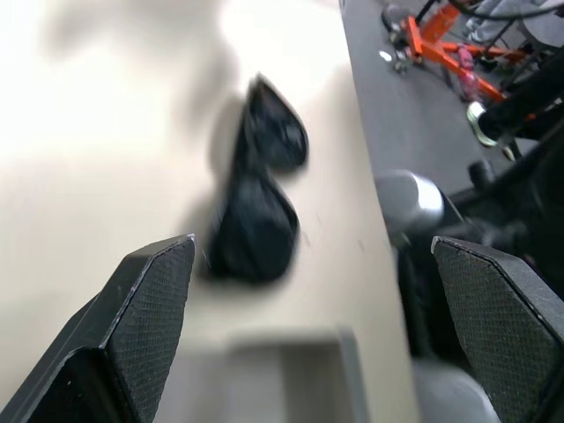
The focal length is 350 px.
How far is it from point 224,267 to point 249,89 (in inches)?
5.21

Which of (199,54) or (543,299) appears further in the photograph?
(199,54)

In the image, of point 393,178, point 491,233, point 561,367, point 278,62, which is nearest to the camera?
point 561,367

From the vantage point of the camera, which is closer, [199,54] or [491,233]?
[199,54]

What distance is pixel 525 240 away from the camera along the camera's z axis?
0.920 feet

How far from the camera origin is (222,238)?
0.154 metres

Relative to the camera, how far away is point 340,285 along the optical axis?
0.615ft

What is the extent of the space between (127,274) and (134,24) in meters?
0.210

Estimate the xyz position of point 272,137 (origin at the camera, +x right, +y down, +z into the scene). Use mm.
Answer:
(-5, -45, 197)

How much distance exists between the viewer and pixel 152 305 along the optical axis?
7.5 cm

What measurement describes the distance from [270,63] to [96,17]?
0.116 metres

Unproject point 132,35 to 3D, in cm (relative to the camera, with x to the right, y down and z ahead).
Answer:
(-9.4, -11.4, 21.4)

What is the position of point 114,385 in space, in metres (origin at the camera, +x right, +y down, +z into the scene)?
(-0.030, 0.030, 0.060)

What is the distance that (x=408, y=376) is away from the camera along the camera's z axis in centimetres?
17.6

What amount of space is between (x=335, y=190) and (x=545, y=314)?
16.1 centimetres

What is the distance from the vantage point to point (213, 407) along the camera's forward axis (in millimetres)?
134

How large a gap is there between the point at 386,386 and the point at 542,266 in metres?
0.187

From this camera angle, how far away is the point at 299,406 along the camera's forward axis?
147mm

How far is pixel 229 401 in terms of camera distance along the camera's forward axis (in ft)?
0.451

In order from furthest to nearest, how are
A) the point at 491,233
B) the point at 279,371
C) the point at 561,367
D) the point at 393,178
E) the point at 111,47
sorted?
1. the point at 393,178
2. the point at 491,233
3. the point at 111,47
4. the point at 279,371
5. the point at 561,367

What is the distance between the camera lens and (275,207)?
0.175 metres

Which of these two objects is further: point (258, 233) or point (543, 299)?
point (258, 233)

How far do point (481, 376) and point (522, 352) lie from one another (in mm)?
17
